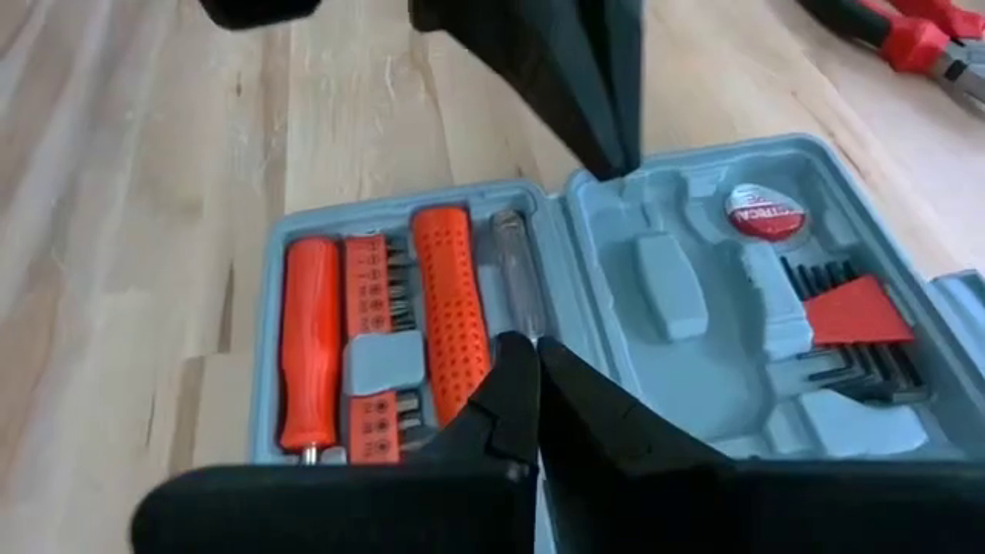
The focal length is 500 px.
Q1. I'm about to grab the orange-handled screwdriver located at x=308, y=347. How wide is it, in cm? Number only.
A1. 2.3

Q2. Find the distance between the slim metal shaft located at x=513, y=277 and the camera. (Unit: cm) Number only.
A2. 20.2

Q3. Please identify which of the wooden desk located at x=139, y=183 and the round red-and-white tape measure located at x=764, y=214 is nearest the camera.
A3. round red-and-white tape measure

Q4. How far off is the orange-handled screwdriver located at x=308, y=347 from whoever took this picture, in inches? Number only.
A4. 7.5

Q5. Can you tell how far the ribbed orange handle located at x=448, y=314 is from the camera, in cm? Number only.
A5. 19.5

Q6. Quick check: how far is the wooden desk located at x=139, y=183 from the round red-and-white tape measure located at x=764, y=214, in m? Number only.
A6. 0.314

